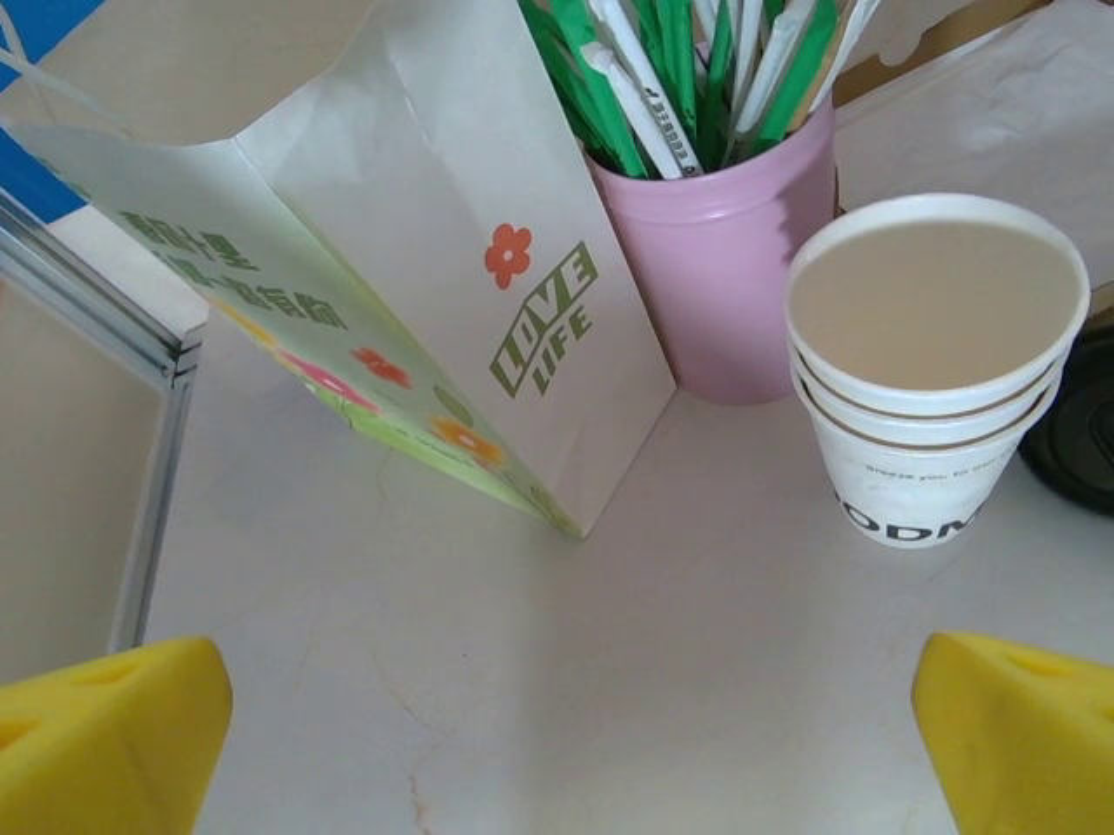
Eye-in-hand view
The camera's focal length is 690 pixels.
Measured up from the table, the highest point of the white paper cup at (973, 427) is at 0.12 m.
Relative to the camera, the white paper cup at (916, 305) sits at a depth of 0.22 m.
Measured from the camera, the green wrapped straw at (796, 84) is 0.24 m away.
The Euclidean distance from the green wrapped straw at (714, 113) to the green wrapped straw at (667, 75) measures 0.05 m.
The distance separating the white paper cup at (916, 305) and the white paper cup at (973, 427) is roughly 0.04 m.
